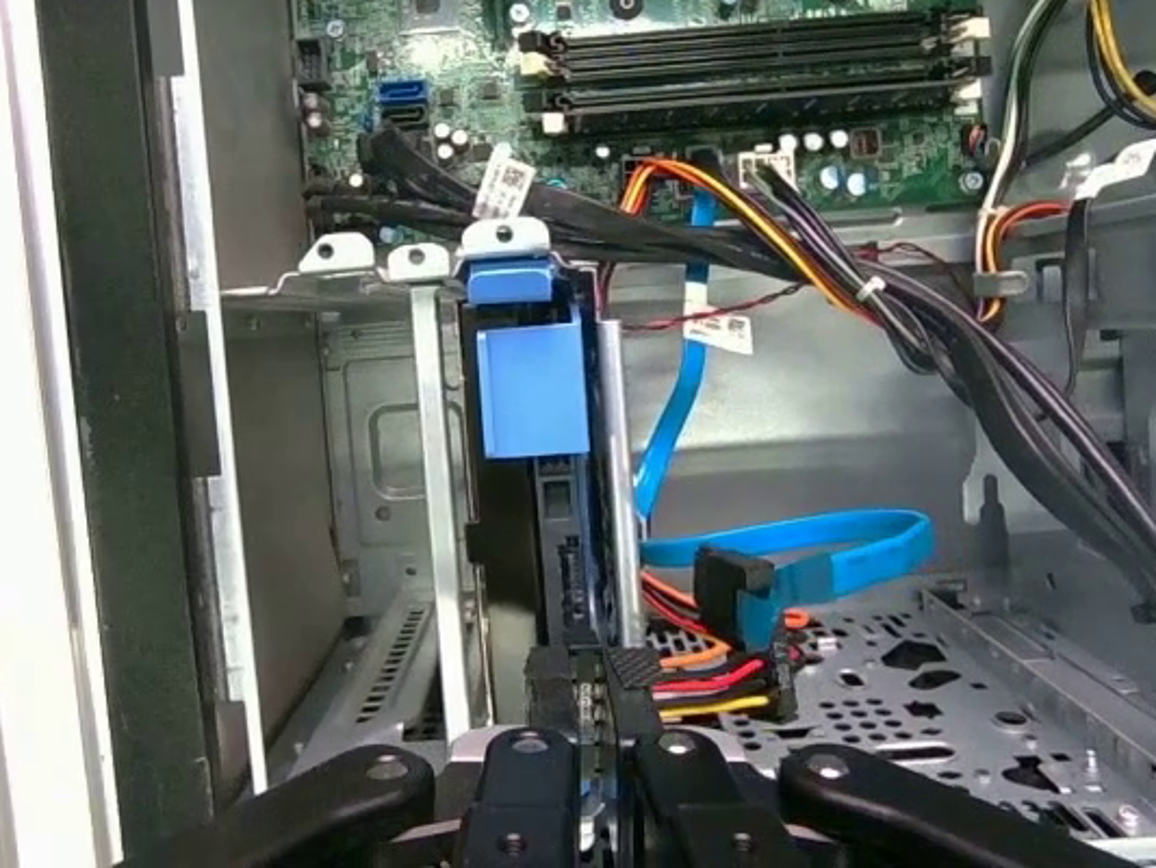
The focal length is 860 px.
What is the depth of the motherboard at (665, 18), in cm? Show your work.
Actual size ≈ 23.8 cm
Edges: (296, 18), (977, 18)
Apparent size = 977 − 296 = 681 px
Distance = focal length × actual size / apparent size = 860 × 23.8 / 681 = 30.1 cm
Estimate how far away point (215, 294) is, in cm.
16.5
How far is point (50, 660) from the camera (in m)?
0.342
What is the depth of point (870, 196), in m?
0.309
